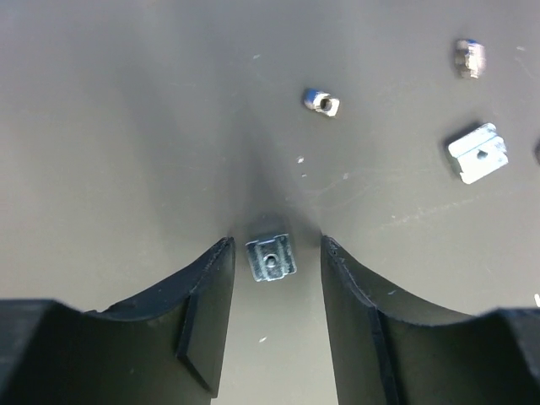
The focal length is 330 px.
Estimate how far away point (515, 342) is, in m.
0.03
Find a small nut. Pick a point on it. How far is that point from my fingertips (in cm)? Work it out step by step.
Where the fingertips would meet: pixel (276, 245), depth ≈ 14.9 cm
Small nut: pixel (317, 100), depth ≈ 13.1 cm
Forward = object depth − fingertip depth = 13.1 − 14.9 = -1.8 cm
Right of the fingertips ≈ 1.6 cm
Down from the fingertips ≈ -6.0 cm
Distance = √(forward² + right² + down²) = √((-1.8)² + 1.6² + (-6.0)²) = 6.5 cm
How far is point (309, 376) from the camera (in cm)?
17.5
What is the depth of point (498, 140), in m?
0.14
